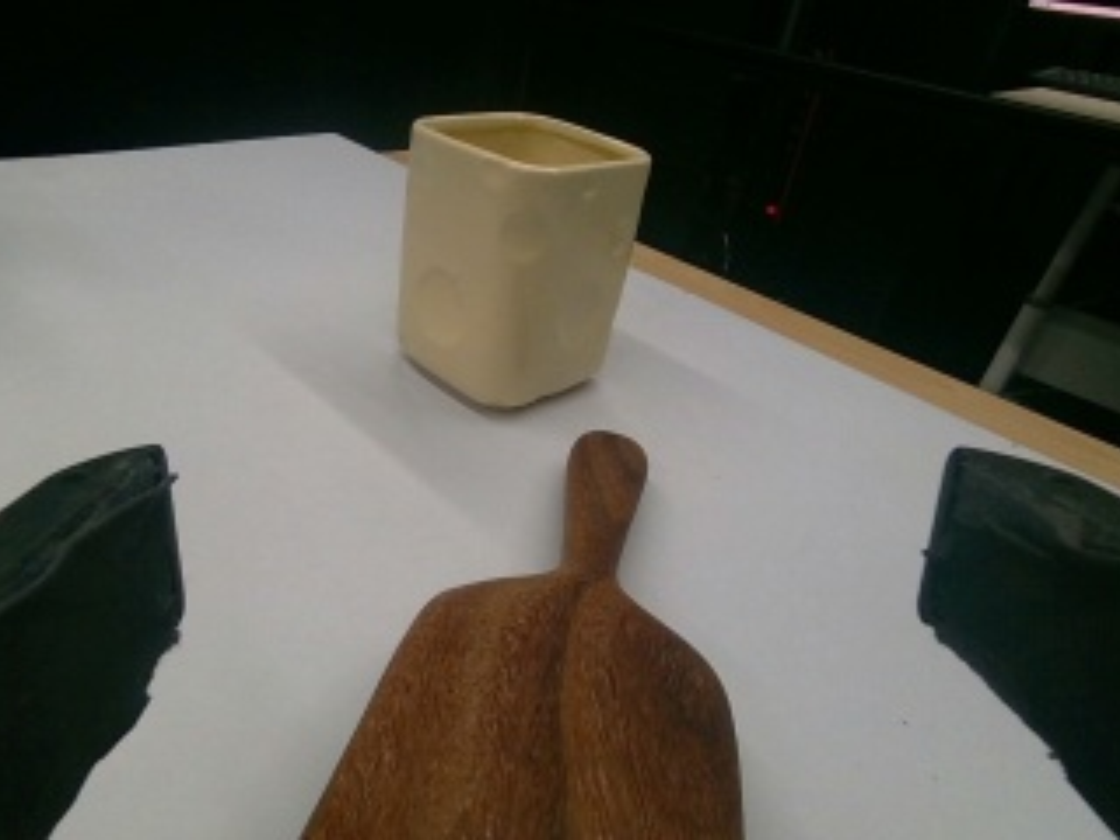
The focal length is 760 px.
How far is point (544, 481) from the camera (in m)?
0.300
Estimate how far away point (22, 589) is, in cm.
6.0
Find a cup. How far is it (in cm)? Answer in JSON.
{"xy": [526, 183], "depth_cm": 27.7}
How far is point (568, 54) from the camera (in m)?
1.465
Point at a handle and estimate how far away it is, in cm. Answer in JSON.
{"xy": [610, 463], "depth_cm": 27.2}
